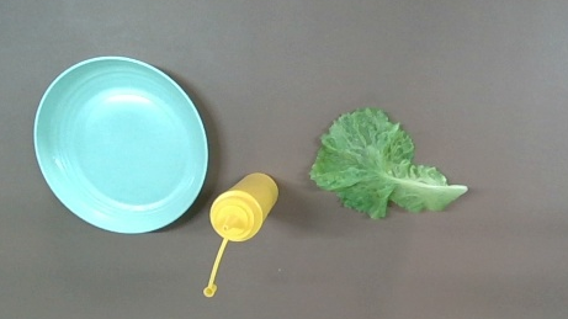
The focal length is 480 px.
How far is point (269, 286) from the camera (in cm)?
60.0
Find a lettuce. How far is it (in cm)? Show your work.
Pixel: (377, 165)
Endpoints: (329, 126), (418, 211)
Size in the image = sqrt((418 - 329)**2 + (211 - 126)**2) = 123 px
Real size ~ 14.2 cm
Depth = focal length * real size / size in the image = 480 * 14.2 / 123 = 55.4 cm
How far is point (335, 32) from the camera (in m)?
0.53
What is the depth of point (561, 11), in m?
0.52
